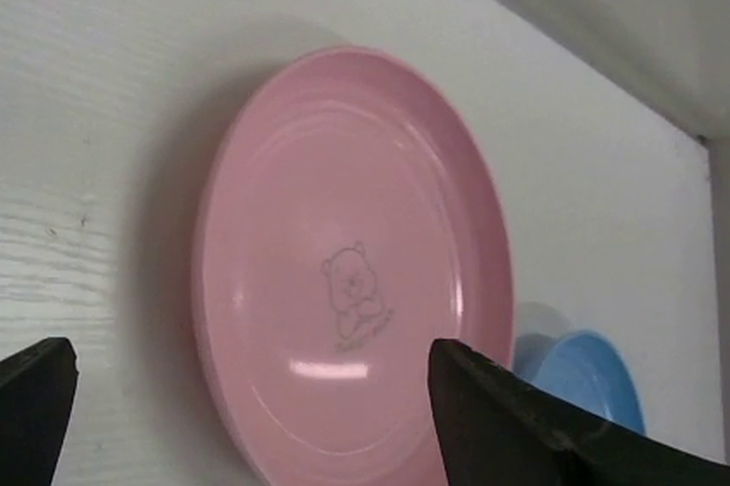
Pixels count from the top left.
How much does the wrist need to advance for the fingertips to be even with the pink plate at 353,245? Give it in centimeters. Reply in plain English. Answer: The forward offset of the pink plate at 353,245 from the gripper's fingertips along the gripper's pointing direction is 11.6cm.
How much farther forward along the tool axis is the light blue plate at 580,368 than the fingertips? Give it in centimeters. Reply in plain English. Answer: Ignoring sideways offset, the light blue plate at 580,368 is ahead of the fingertips along the tool axis by 15.0cm.
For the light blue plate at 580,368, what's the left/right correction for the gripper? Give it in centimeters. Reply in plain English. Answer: Measured left/right from the fingertips, the light blue plate at 580,368 sits 20.1cm right.
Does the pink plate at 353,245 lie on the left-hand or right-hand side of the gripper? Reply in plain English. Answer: Relative to my fingers, the pink plate at 353,245 is on my right.
